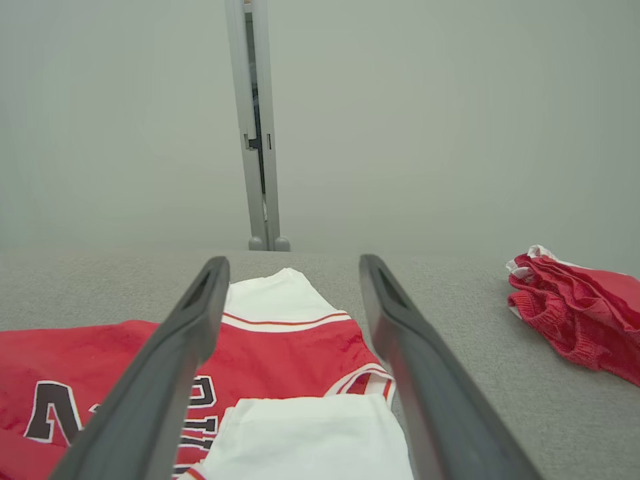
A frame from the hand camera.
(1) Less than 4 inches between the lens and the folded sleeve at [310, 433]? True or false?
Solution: False.
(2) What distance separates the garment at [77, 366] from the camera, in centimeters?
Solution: 26.3 centimeters.
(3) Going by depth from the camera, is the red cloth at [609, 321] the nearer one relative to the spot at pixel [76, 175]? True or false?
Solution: True.
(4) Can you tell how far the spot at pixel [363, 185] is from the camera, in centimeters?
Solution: 78.2 centimeters.
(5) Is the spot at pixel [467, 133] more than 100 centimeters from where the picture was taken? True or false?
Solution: False.
